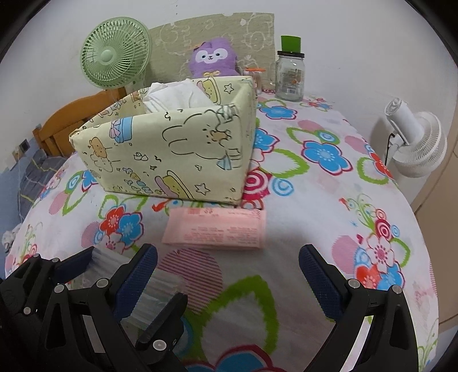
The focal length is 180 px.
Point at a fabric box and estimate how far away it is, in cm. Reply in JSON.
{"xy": [172, 154], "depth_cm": 13.2}
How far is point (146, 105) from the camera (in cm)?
16.3
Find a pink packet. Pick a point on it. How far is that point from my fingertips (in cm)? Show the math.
Where the fingertips would meet: at (229, 244), depth ≈ 12.9 cm
Pink packet: at (215, 229), depth ≈ 14.8 cm
Ahead = object depth − fingertip depth = 14.8 − 12.9 = 1.9 cm
Right of the fingertips ≈ -1.2 cm
Down from the fingertips ≈ -0.8 cm
Straight-line distance = √(ahead² + right² + down²) = √(1.9² + (-1.2)² + (-0.8)²) = 2.4 cm
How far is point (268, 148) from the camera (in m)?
0.240
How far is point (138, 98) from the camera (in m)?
0.233
